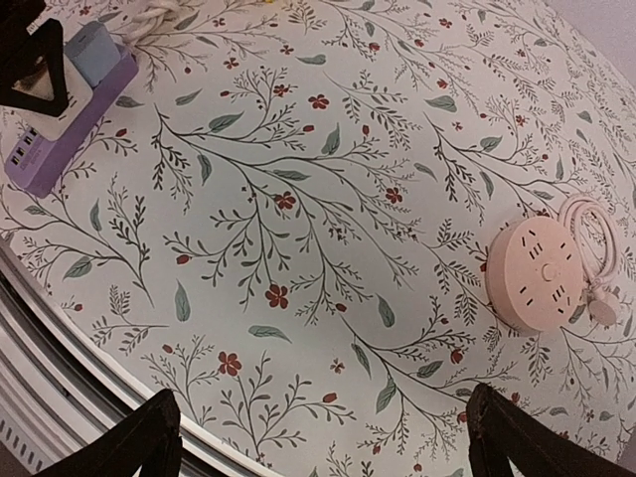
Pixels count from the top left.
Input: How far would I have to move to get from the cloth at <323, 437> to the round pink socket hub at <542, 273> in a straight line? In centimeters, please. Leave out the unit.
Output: 22.3
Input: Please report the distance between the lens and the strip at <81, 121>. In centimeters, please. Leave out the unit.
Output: 24.1
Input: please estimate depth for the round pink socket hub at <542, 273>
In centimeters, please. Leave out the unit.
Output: 24.4
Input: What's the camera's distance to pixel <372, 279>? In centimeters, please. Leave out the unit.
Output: 25.8
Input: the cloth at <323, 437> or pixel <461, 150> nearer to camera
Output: cloth at <323, 437>
